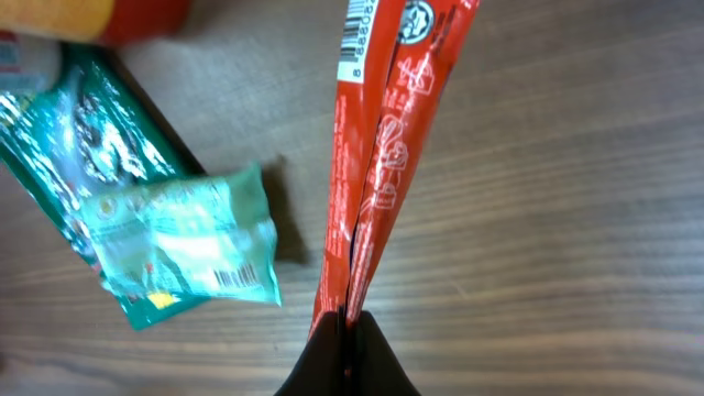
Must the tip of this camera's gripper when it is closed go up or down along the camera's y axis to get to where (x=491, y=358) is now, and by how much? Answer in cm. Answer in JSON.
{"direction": "down", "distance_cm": 5.7}

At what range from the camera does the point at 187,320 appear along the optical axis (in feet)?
0.92

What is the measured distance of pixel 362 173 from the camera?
72 millimetres

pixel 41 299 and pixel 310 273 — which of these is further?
pixel 41 299

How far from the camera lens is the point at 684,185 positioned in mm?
145

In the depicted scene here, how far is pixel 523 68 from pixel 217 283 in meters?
0.19

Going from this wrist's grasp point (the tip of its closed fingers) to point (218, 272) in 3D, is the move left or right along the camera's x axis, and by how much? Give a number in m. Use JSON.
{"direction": "left", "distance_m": 0.073}

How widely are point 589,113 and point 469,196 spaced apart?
2.38 inches

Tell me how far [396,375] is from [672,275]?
16.7 cm

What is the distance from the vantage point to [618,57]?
0.454ft

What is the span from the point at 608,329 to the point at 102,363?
42.0 cm

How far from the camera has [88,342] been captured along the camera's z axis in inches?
13.49

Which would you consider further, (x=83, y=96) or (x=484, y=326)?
(x=83, y=96)

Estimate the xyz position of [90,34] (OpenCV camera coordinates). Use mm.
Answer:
(-114, -72, 156)

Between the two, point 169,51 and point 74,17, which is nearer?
point 74,17

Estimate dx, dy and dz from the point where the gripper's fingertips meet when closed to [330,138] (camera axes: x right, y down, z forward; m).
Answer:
(-0.009, -0.066, 0.094)

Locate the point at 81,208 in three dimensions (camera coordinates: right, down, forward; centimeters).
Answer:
(-15.4, 0.7, 20.4)

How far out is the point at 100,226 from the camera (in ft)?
0.65

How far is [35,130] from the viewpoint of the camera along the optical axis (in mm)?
243

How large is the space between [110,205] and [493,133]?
0.21 meters

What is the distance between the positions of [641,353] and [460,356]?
8.7cm

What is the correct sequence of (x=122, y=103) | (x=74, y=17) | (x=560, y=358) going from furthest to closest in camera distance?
(x=122, y=103) > (x=560, y=358) > (x=74, y=17)

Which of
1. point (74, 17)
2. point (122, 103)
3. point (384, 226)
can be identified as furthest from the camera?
point (122, 103)

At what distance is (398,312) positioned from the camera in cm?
21.2

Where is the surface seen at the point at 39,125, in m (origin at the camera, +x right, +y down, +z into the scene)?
(-0.211, -0.049, 0.241)

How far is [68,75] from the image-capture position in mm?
220

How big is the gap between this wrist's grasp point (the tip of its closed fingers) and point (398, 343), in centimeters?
14.1
